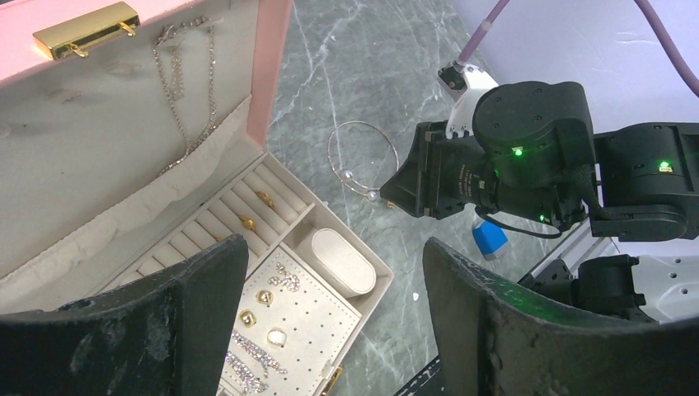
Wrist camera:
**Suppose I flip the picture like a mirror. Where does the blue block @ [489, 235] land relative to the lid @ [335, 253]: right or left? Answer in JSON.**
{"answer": "left"}

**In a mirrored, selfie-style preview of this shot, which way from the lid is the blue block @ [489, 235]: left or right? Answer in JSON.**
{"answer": "left"}

